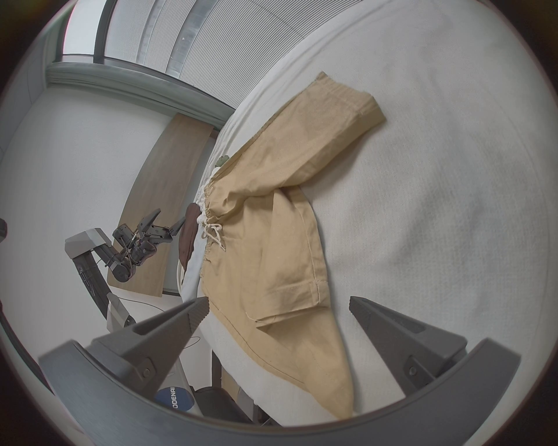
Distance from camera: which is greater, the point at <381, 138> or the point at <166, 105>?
point at <166, 105>
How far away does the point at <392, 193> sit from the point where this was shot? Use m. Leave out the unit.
0.098
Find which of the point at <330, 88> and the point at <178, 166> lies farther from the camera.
point at <178, 166>
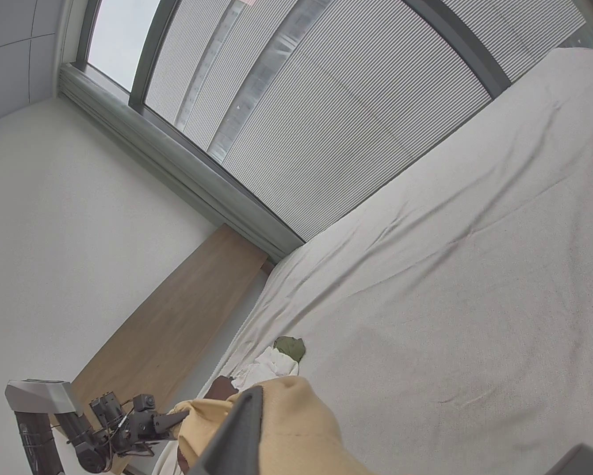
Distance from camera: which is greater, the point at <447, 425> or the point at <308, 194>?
point at <308, 194>
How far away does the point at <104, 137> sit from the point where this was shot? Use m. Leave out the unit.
1.346
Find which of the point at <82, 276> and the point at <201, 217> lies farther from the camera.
point at <201, 217>
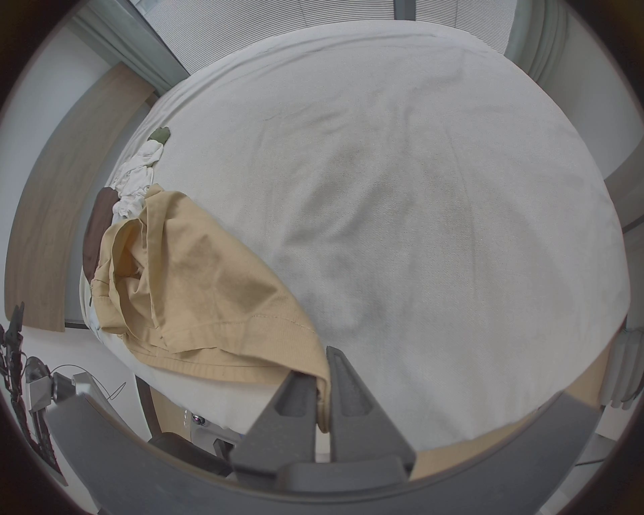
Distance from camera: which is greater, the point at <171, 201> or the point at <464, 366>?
point at <171, 201>
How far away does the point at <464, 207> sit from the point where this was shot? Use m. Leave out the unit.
0.138
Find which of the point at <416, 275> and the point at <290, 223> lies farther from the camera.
point at <290, 223>
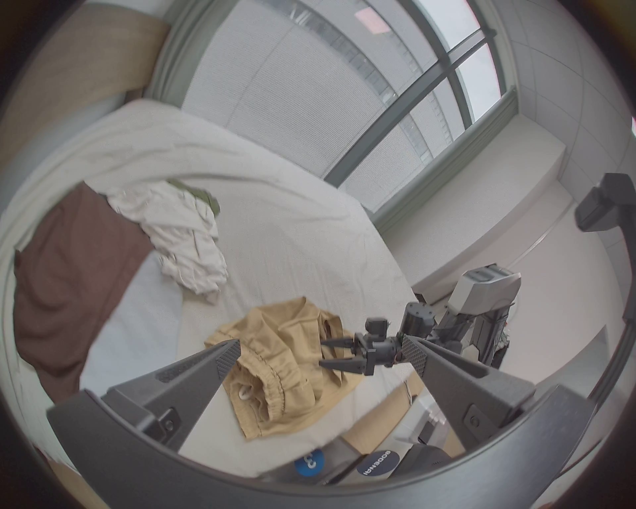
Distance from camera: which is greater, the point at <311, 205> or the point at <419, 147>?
point at <419, 147>
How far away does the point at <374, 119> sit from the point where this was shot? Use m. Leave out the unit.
1.184
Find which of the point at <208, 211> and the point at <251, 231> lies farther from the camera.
point at <251, 231>
